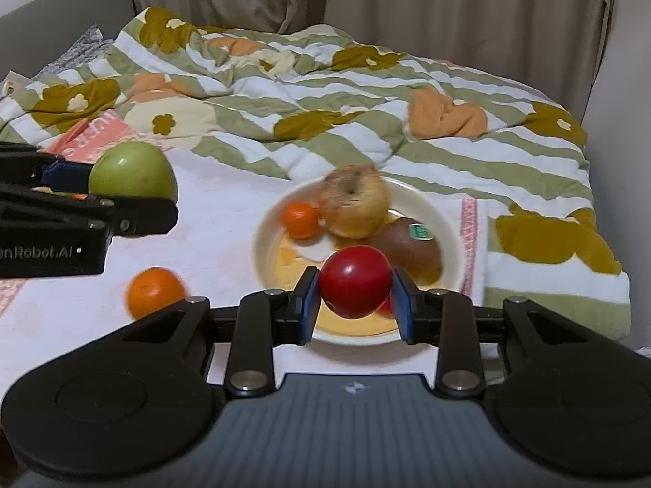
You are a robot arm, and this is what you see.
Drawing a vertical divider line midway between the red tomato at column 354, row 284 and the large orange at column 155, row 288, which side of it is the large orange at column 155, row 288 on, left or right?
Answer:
left
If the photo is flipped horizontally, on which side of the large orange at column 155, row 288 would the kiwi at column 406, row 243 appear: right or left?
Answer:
left
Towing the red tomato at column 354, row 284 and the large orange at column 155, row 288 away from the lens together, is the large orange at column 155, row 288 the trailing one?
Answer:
no
